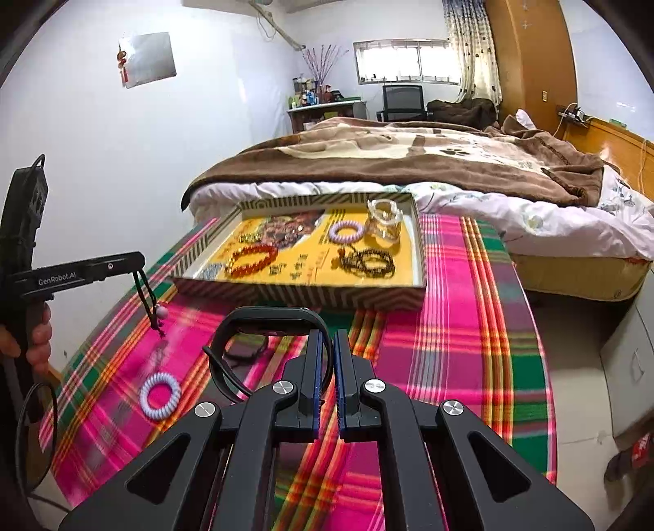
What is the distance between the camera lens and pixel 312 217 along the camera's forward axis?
429mm

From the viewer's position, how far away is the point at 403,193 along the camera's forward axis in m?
0.386

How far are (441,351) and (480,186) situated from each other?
2.056 feet

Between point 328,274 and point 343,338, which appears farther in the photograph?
point 328,274

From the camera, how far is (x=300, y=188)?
714mm

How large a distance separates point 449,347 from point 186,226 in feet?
5.531

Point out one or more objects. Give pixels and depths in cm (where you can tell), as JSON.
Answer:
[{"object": "bed", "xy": [408, 163], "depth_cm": 76.7}, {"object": "lilac coil hair tie", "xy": [160, 395]}, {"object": "black band", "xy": [261, 322]}, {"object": "red bead bracelet", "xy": [251, 260]}, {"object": "cord", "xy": [148, 300]}, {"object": "striped tray", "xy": [302, 295], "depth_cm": 25.7}]

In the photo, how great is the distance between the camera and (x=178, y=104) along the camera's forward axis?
1153 mm

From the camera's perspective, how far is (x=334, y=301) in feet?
0.830

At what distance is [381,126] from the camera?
1.672 metres

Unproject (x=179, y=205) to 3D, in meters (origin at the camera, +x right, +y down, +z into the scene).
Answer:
(-0.943, -0.447, 1.393)

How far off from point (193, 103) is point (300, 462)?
193.2 centimetres

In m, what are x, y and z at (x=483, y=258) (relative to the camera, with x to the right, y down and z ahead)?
(0.208, -0.021, 0.284)

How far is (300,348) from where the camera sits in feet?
0.752

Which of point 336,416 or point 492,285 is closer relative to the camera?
point 336,416

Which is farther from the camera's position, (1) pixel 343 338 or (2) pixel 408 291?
(2) pixel 408 291

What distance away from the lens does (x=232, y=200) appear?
2.539ft

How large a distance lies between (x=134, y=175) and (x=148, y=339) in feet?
4.333
